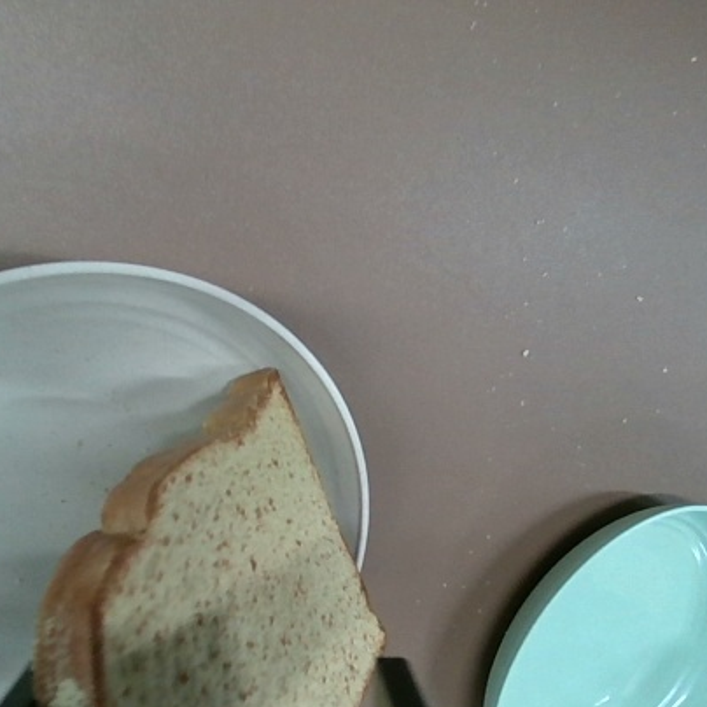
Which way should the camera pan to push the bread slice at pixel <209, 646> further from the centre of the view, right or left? right
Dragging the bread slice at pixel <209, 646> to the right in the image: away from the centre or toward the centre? toward the centre
